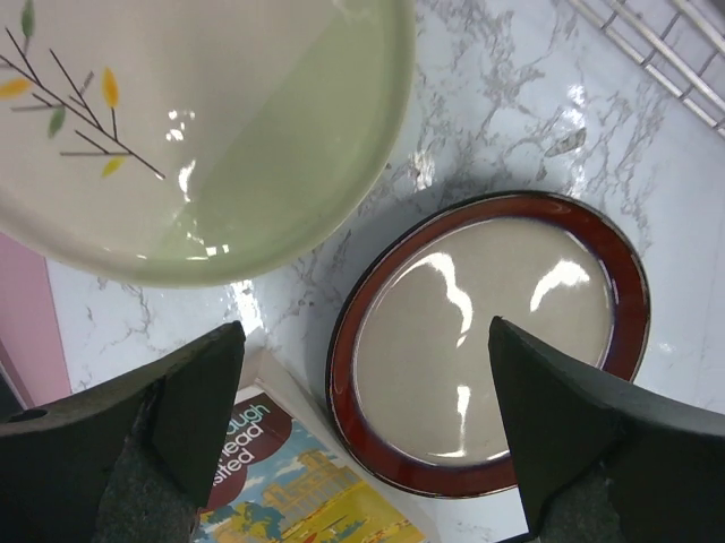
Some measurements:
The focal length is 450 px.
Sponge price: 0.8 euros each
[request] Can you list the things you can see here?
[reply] There are two plates, a book with an illustrated cover, part of a metal wire rack, something pink at the left edge and two dark gripper fingers.
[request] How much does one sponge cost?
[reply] 0.8 euros
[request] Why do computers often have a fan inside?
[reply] A fan moves air over the hot parts so the computer doesn't overheat.
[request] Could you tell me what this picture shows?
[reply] A gripper's dark fingers hang over a marble-patterned surface holding a leaf-decorated plate, a cream plate with a reddish-brown rim and a colourful book.
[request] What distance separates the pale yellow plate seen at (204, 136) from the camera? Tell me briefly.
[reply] Depth: 0.20 m.
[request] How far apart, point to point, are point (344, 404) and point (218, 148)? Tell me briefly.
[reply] Around 0.15 m.
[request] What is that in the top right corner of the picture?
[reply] Part of a metal wire rack
